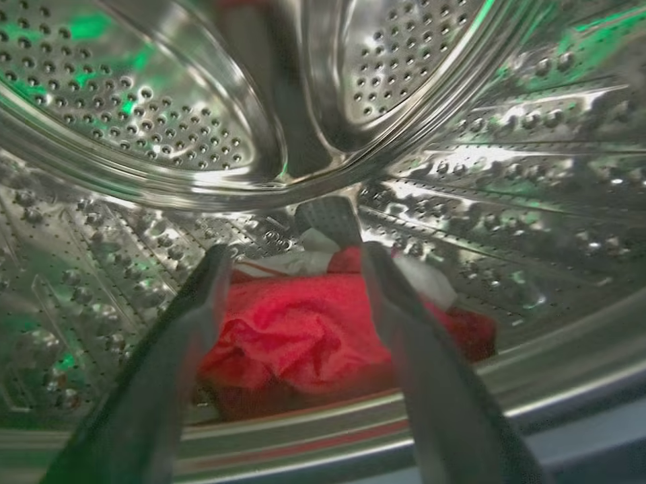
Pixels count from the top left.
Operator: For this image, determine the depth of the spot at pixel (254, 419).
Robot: The camera is 16.9 cm from the spot at pixel (254, 419).
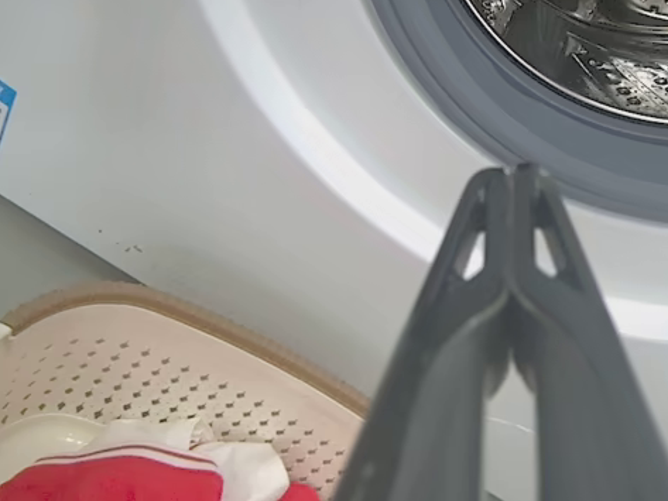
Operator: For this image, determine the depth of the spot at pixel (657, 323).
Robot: The camera is 40.9 cm from the spot at pixel (657, 323).
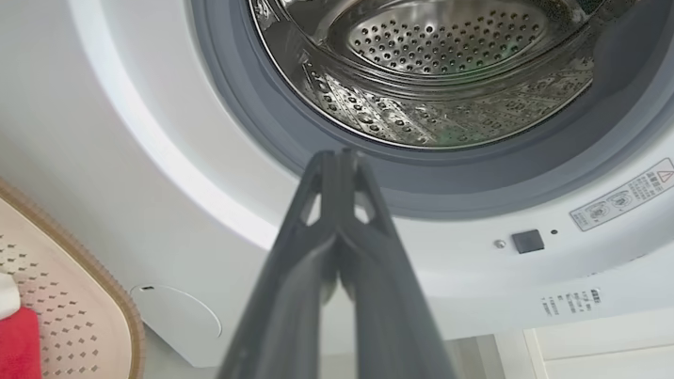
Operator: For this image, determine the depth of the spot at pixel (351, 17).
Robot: The camera is 68.9 cm from the spot at pixel (351, 17).
